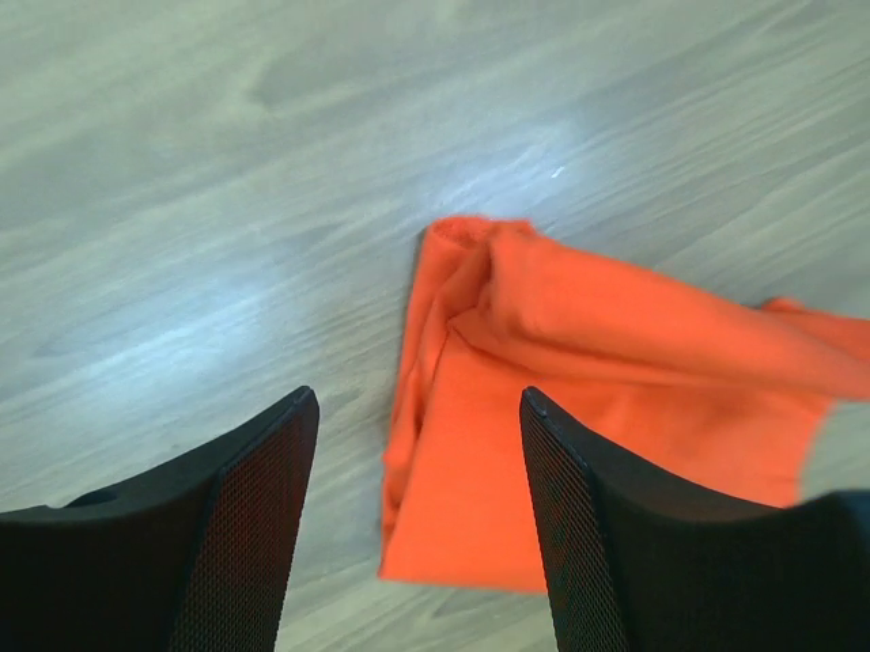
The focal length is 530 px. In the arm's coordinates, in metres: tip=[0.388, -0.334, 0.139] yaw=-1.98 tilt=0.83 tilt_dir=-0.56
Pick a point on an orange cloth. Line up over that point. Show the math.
Orange cloth: pixel (541, 299)
Spot straight below the gripper: (387, 355)
Gap right in the image ≈ 0.056 m
Gap up in the image ≈ 0.029 m
Image right, in the arm's axes = (cos(yaw), sin(yaw)) = (cos(-1.98), sin(-1.98)) = (-0.398, -0.917)
Image up, in the arm's axes = (-sin(yaw), cos(yaw)) = (0.917, -0.398)
Move = gap right * image right + gap up * image up = 0.056 * (-0.398, -0.917) + 0.029 * (0.917, -0.398) = (0.004, -0.063) m
Goal = tip + move = (0.388, -0.334) + (0.004, -0.063) = (0.392, -0.397) m
Distance to move = sqrt(0.004^2 + (-0.063)^2) = 0.063 m
Lined up to begin with (within 0.02 m)? 0.063 >= 0.02, so no
